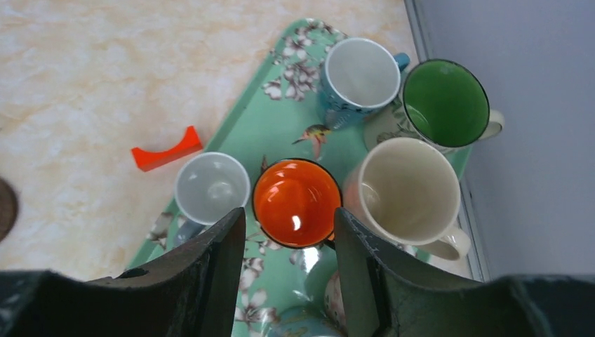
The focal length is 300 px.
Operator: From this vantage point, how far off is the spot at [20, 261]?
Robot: Its depth is about 12.8 inches.
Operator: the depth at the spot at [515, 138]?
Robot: 15.0 inches, roughly.
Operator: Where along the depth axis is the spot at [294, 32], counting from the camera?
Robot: It's 17.0 inches away.
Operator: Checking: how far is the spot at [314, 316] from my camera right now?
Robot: I'd estimate 12.5 inches.
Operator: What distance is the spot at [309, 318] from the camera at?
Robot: 12.0 inches or so.
